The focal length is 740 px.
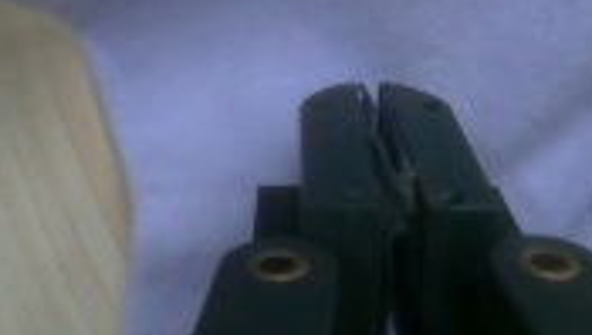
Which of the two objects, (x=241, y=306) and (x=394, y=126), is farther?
(x=394, y=126)

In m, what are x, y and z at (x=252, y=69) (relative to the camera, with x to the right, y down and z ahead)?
(-0.006, -0.014, 0.104)

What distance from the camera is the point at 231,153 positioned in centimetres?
10.1

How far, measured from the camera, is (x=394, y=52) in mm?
106

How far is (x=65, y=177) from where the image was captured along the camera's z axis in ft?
0.385

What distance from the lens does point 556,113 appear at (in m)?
0.104

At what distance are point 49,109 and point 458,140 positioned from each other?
7.1cm

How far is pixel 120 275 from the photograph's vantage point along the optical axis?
10.9 centimetres

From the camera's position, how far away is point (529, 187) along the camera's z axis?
0.336 feet

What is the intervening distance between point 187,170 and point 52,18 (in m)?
0.045

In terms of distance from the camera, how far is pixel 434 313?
7.2 cm

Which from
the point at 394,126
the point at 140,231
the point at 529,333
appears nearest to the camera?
the point at 529,333

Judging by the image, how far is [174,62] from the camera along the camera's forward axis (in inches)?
4.18

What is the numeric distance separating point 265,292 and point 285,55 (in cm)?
5.0

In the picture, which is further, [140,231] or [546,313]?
[140,231]

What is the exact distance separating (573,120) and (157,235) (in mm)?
61

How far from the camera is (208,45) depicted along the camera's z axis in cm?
10.6

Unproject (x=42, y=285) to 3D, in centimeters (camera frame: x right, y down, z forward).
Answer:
(-3.8, 1.7, 11.2)

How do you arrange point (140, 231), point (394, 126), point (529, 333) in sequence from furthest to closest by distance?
point (140, 231) > point (394, 126) > point (529, 333)

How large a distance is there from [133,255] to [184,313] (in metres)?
0.014

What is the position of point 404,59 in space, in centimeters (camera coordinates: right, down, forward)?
(1.6, -1.6, 10.6)

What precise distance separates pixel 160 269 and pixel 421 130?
0.041m
